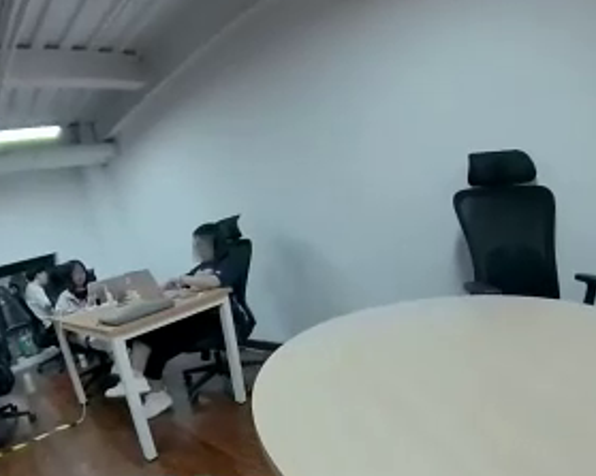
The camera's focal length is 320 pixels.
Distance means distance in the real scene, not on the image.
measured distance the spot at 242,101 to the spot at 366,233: 1.16 m
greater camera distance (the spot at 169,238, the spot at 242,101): The spot at 169,238
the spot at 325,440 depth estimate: 0.37 m
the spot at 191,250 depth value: 2.59 m
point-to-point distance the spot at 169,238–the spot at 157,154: 0.74 m
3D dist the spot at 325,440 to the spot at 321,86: 1.83 m
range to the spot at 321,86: 1.85 m
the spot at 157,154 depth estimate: 2.67 m
